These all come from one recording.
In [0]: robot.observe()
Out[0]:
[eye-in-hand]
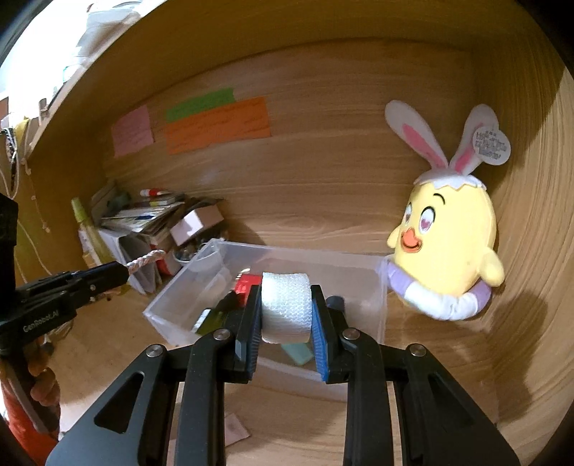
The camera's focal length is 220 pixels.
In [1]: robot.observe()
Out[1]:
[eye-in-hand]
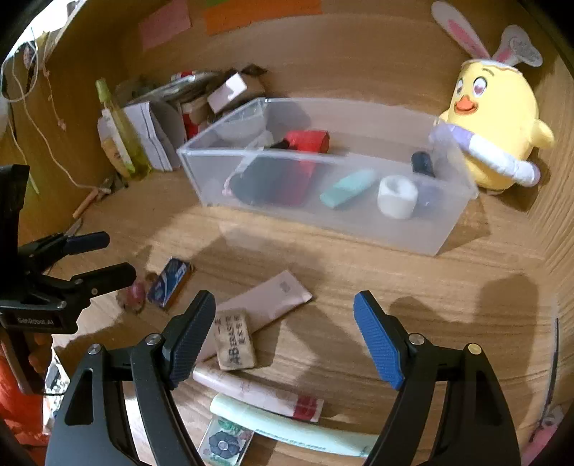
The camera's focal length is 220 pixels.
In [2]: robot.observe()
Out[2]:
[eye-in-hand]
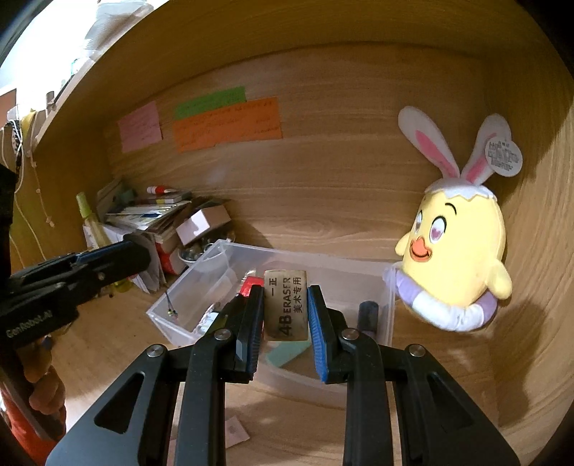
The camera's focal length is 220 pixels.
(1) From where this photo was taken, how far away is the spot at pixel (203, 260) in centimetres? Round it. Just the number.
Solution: 31
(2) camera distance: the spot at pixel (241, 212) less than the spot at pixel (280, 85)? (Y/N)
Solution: N
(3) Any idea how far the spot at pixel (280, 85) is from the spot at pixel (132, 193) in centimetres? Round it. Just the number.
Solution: 42
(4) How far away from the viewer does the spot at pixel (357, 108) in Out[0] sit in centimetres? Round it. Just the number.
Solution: 26
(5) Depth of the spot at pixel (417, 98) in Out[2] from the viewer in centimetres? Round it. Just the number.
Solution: 21
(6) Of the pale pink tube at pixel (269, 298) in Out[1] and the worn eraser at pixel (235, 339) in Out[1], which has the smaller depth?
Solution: worn eraser
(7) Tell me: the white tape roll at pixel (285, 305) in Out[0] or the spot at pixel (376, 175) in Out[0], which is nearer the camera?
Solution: white tape roll at pixel (285, 305) in Out[0]
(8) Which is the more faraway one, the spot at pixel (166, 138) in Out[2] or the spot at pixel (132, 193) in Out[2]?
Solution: spot at pixel (132, 193) in Out[2]
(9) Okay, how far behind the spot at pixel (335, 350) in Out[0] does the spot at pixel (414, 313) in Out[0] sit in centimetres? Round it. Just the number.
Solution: 18
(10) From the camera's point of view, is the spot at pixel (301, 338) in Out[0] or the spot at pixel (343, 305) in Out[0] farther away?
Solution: spot at pixel (343, 305) in Out[0]
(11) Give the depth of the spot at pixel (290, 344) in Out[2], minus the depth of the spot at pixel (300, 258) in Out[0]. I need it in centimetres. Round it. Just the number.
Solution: -6
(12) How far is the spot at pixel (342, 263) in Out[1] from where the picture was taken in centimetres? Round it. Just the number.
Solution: 17
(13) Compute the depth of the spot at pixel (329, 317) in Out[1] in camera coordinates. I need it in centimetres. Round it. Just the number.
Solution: 15
